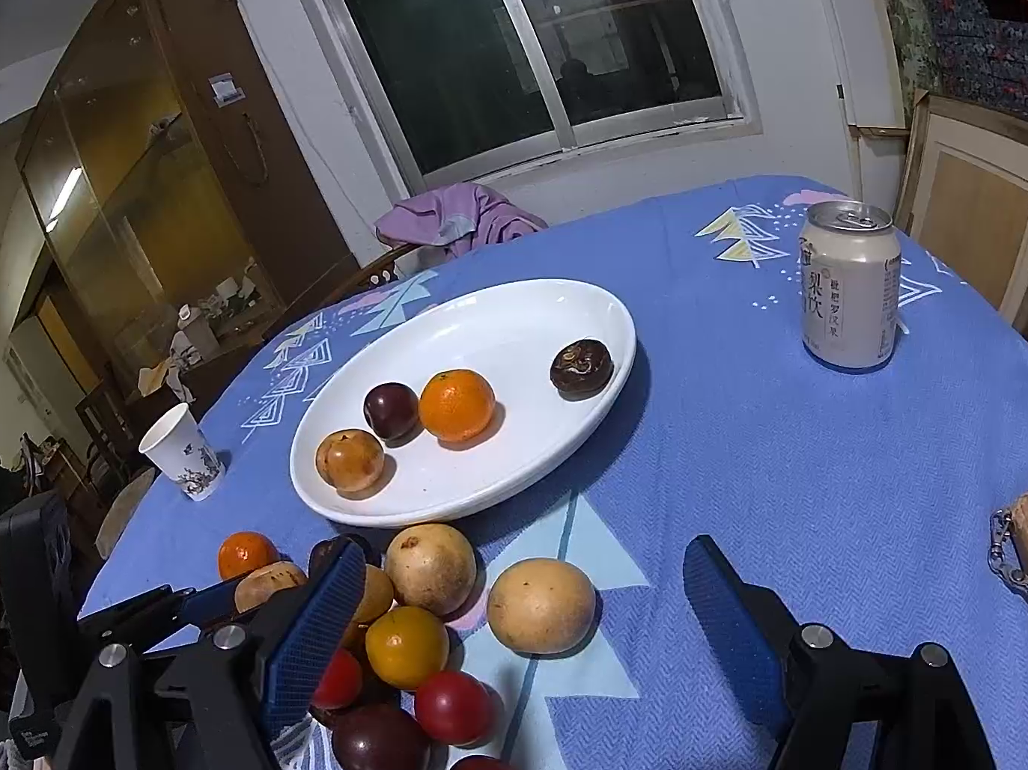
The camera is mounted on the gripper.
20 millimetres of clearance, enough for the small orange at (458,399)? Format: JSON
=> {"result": false}
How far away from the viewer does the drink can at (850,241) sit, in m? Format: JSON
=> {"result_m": 0.186}
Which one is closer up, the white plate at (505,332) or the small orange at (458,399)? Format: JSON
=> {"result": "small orange"}
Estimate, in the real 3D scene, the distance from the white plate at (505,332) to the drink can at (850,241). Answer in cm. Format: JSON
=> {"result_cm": 27.4}
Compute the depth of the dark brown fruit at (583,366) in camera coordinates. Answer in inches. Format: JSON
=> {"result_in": 10.7}
